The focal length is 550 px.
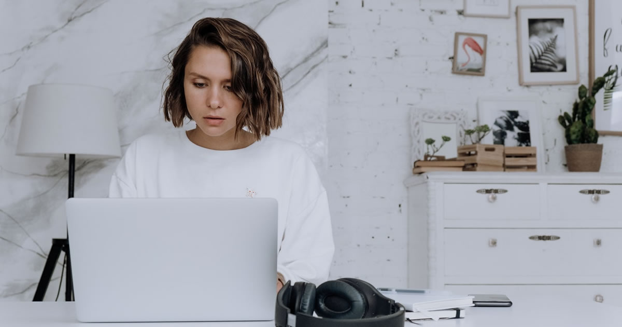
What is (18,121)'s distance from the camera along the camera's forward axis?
103 inches

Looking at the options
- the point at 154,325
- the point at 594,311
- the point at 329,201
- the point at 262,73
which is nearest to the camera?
the point at 154,325

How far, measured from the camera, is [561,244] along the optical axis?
2441 mm

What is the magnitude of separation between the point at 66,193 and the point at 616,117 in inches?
114

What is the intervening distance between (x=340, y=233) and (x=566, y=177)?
1.15 meters

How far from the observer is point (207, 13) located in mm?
2631

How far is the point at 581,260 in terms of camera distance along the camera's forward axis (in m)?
2.44

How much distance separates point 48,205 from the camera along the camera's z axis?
8.54ft

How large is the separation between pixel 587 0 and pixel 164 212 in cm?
307

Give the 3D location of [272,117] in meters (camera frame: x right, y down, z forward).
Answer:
(-0.11, -0.13, 1.56)

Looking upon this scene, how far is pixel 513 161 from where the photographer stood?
2.66 metres

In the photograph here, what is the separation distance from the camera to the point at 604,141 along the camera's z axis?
3061 mm

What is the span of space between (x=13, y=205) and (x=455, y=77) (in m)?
2.36

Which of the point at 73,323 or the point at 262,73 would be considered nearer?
the point at 73,323

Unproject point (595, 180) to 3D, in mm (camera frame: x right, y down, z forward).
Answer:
(1280, 78, 2477)

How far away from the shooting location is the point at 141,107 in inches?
103

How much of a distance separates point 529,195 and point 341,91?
1112 millimetres

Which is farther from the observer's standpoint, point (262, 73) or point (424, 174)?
point (424, 174)

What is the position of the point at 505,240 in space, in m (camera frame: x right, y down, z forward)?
(0.86, 0.34, 2.44)

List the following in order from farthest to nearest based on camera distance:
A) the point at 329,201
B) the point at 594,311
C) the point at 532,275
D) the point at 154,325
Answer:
the point at 329,201 → the point at 532,275 → the point at 594,311 → the point at 154,325

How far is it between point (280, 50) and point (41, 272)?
1550 millimetres

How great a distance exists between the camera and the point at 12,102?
2607 mm

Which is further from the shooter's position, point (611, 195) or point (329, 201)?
point (329, 201)
